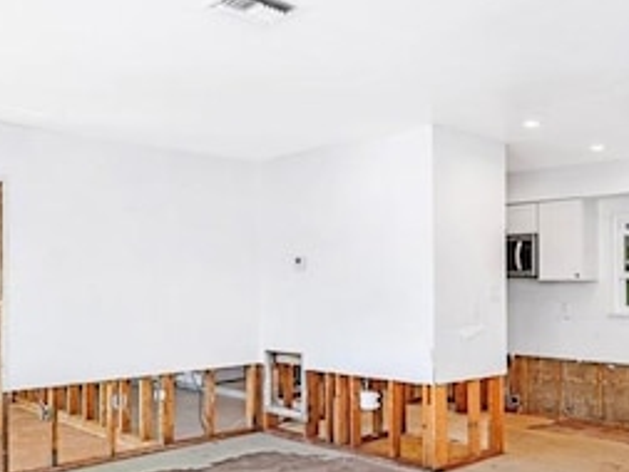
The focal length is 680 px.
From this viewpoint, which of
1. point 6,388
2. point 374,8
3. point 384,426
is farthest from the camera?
point 384,426

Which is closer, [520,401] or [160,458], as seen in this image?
[160,458]

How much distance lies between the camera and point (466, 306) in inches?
210

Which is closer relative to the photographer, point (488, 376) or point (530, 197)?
point (488, 376)

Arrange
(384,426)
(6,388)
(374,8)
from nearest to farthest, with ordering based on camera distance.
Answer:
(374,8), (6,388), (384,426)

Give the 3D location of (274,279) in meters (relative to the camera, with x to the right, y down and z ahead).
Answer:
(-0.34, 0.44, 6.66)

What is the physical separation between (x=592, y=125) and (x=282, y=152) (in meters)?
2.76

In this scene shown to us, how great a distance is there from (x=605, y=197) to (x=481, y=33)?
4.05 meters

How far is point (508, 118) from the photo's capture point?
4.98 meters

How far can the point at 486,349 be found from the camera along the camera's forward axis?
5457 mm

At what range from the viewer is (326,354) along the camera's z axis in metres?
6.03

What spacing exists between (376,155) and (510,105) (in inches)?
53.2

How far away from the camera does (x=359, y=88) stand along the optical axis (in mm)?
4333

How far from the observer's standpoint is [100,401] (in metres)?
6.43

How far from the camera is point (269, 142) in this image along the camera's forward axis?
6016mm

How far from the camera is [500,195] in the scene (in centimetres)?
576

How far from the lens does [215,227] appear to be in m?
6.61

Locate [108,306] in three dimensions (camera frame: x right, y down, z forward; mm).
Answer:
(-1654, 612, 5888)

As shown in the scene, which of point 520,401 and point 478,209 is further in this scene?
point 520,401

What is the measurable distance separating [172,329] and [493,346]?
2.82m

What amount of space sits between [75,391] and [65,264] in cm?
195

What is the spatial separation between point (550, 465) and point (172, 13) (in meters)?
4.18

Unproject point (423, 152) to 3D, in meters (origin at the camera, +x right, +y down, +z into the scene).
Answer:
(0.87, -0.62, 5.26)
